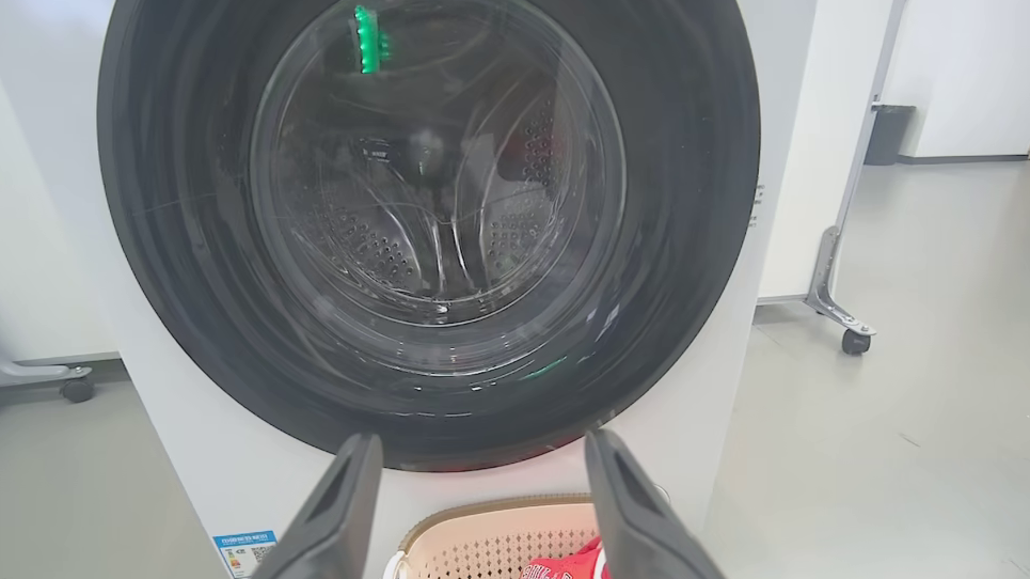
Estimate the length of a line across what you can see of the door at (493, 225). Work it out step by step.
Actual span ~ 46.9 cm
Edge pixels: (115, 225), (747, 225)
Span in the image = 747 - 115 = 632 px
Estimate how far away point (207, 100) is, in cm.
35.2
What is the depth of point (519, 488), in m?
0.562
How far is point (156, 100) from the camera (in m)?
0.338
